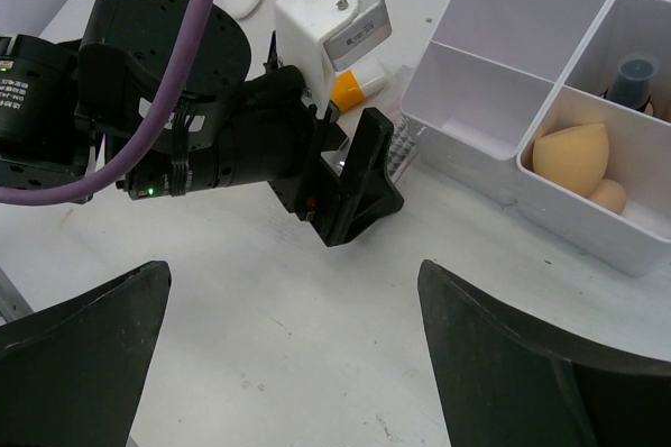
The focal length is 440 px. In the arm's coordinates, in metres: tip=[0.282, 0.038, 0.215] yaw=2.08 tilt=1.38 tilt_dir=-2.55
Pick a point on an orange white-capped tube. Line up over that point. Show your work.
Orange white-capped tube: pixel (365, 79)
Going straight down, the gripper lands at: (410, 367)
Error right in the image ≈ -0.013 m
Error up in the image ≈ 0.258 m
Image right, in the arm's axes = (cos(yaw), sin(yaw)) = (cos(2.08), sin(2.08)) = (-0.487, 0.873)
Image up, in the arm's axes = (-sin(yaw), cos(yaw)) = (-0.873, -0.487)
Move = error right × image right + error up × image up = -0.013 × (-0.487, 0.873) + 0.258 × (-0.873, -0.487) = (-0.219, -0.137) m
Goal = tip + move = (0.282, 0.038) + (-0.219, -0.137) = (0.063, -0.099) m
Distance to move = √((-0.219)² + (-0.137)²) = 0.258 m
Lined up to begin with (within 0.02 m)? 0.258 ≥ 0.02, so no
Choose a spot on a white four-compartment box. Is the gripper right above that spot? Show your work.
White four-compartment box: pixel (522, 54)
Going straight down, the gripper lands at: (410, 367)
Error right in the image ≈ 0.113 m
Error up in the image ≈ 0.203 m
Image right, in the arm's axes = (cos(yaw), sin(yaw)) = (cos(2.08), sin(2.08)) = (-0.487, 0.873)
Image up, in the arm's axes = (-sin(yaw), cos(yaw)) = (-0.873, -0.487)
Move = error right × image right + error up × image up = 0.113 × (-0.487, 0.873) + 0.203 × (-0.873, -0.487) = (-0.232, 0.000) m
Goal = tip + move = (0.282, 0.038) + (-0.232, 0.000) = (0.050, 0.038) m
Distance to move = √((-0.232)² + 0.000²) = 0.232 m
Lined up (within 0.02 m)? 0.232 ≥ 0.02, so no
